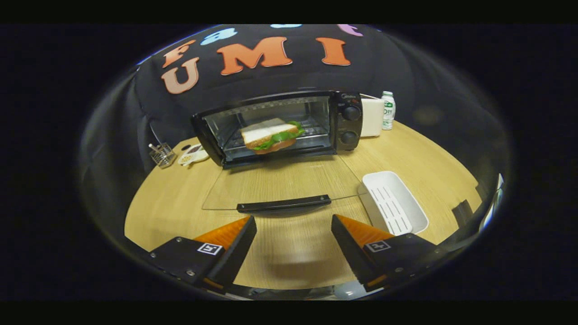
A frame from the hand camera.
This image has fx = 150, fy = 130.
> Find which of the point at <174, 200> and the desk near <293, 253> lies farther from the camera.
The point at <174, 200> sits farther back.
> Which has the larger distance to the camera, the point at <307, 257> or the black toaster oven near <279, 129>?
The black toaster oven near <279, 129> is the more distant one.
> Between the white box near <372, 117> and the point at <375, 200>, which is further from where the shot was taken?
The white box near <372, 117> is deeper.
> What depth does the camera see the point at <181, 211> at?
Roughly 0.269 metres from the viewpoint.
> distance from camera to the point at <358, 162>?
0.347 metres, roughly.
